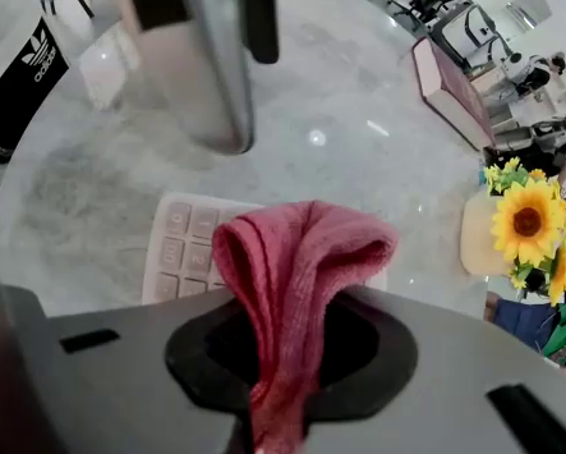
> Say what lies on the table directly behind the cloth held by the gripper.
A white device with numbered keys, which looks like a calculator, lies on the table behind the cloth.
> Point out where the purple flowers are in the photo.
The flowers at the right side of the photo are yellow sunflowers, not purple ones.
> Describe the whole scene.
A gripper is holding a folded pink cloth over a pale, glossy, marbled table. On and around the table are a white keypad device, a dark red book-like object, yellow flowers and a black item with an Adidas logo. The background at the upper right is a cluttered room with equipment.
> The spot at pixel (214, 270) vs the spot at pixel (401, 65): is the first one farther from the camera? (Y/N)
N
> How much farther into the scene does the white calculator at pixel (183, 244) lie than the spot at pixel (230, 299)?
approx. 2.6 cm
